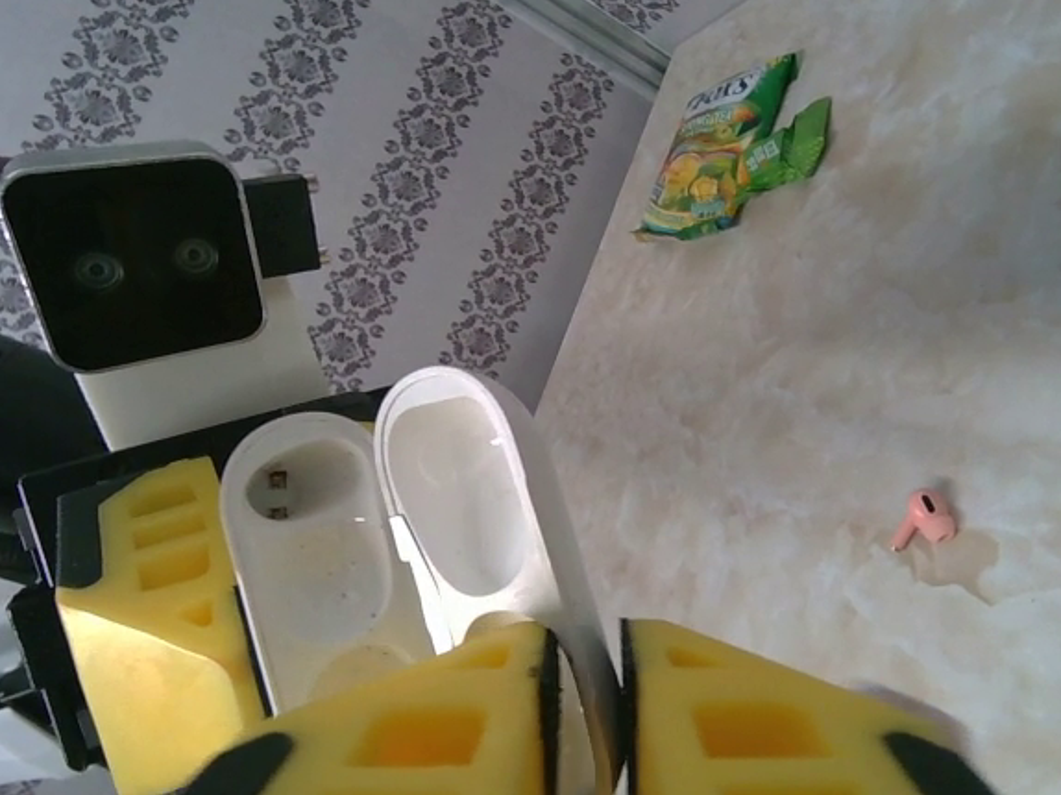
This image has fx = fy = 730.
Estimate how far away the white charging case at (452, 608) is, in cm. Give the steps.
Physical size ≈ 4.3 cm
Endpoints: (259, 667), (583, 569)
Size in pixels = √((583 − 259)² + (667 − 569)²) = 338 px
Depth = focal length × physical size ÷ size in pixels = 730 × 4.3 ÷ 338 = 9.3 cm
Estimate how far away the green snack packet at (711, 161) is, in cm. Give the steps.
Physical size ≈ 14.3 cm
Endpoints: (680, 239), (748, 71)
Size in pixels = √((748 − 680)² + (239 − 71)²) = 181 px
Depth = focal length × physical size ÷ size in pixels = 730 × 14.3 ÷ 181 = 57.7 cm
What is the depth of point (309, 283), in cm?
72.0
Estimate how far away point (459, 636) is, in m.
0.092
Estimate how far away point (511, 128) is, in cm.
78.9
